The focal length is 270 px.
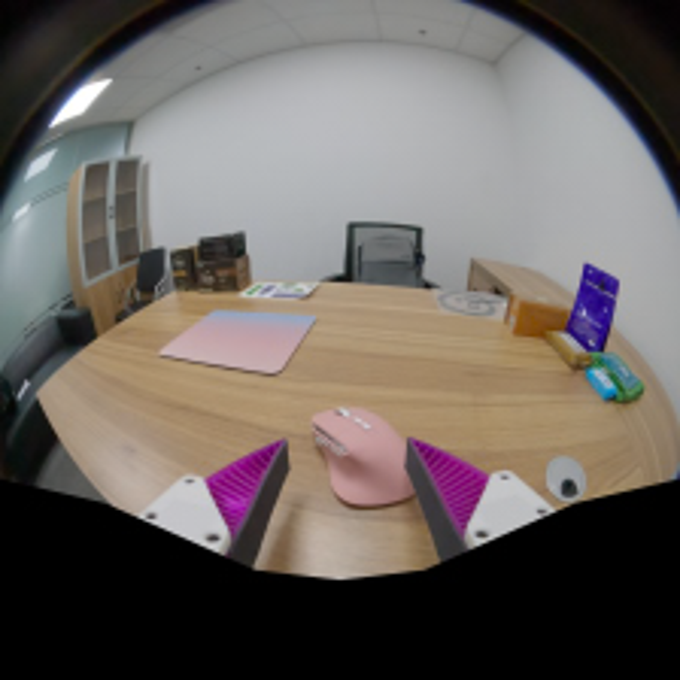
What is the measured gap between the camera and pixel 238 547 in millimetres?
61

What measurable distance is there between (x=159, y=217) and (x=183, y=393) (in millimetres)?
2539

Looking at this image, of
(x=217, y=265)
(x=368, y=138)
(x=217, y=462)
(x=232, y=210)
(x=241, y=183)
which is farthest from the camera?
(x=232, y=210)

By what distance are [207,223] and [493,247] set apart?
7.332 ft

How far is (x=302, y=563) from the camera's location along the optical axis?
142mm

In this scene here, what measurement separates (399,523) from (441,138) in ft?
6.52

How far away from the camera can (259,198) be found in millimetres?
1729

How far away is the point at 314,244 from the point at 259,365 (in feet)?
5.32

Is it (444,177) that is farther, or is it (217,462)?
(444,177)

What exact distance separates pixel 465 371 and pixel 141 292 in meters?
2.67

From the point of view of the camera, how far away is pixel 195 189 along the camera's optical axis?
5.727 ft

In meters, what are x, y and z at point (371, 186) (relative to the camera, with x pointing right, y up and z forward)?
(0.211, 1.026, 1.570)

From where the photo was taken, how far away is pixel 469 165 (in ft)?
4.43

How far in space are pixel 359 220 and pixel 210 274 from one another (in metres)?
1.27

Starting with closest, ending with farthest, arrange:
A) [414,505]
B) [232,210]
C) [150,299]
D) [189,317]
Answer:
1. [414,505]
2. [189,317]
3. [232,210]
4. [150,299]

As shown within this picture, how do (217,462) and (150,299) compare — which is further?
(150,299)

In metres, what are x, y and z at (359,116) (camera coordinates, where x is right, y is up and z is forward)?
(0.132, 1.527, 1.329)

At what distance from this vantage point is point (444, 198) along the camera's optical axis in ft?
4.93

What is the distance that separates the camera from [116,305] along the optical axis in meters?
1.70

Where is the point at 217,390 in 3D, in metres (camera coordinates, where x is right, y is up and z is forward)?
(-0.168, -0.069, 0.330)

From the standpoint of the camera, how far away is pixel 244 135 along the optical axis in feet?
4.88

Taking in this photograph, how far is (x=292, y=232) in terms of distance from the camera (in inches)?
71.31
